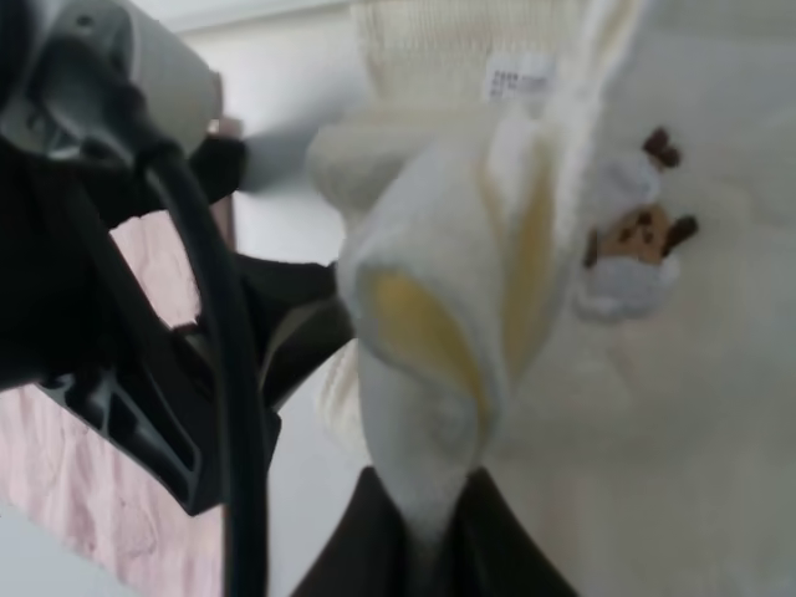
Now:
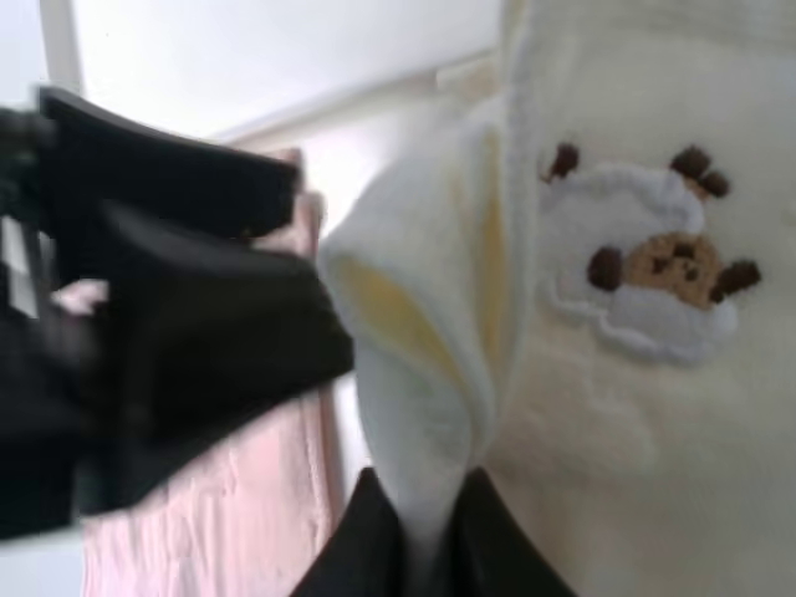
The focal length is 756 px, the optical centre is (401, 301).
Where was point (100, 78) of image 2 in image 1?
out of view
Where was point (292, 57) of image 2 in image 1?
out of view
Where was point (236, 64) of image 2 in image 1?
out of view
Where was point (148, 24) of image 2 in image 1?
out of view
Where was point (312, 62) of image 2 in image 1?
out of view
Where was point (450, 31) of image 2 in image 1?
out of view
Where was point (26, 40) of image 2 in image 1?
out of view
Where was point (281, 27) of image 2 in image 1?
out of view
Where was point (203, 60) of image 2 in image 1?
out of view
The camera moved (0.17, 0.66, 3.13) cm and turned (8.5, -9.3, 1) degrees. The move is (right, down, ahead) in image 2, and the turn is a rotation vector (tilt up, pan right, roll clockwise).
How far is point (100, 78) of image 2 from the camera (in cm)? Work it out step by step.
Same point in image 1: out of view, so can't triangulate
Estimated depth ~ 34.8 cm
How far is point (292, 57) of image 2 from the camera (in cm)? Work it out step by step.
Same point in image 1: out of view, so can't triangulate
Estimated depth ~ 25.5 cm
